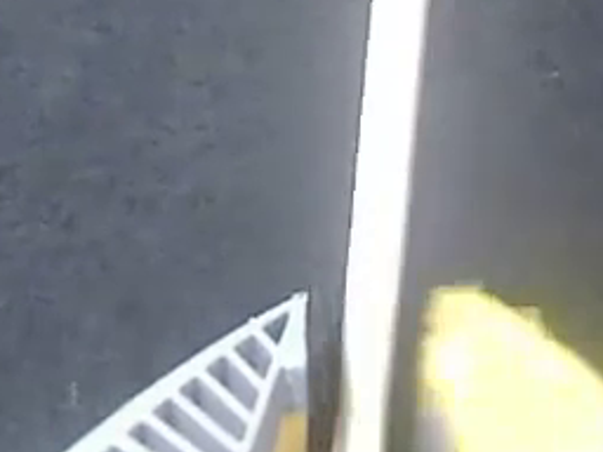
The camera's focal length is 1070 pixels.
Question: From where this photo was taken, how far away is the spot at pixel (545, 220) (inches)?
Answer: 4.9

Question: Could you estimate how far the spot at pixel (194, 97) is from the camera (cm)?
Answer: 13.1

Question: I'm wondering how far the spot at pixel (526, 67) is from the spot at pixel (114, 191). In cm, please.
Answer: 5.2

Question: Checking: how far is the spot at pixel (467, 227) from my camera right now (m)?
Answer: 0.127

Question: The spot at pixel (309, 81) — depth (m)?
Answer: 0.130

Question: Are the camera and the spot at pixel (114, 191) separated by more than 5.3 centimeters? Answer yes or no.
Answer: Yes.

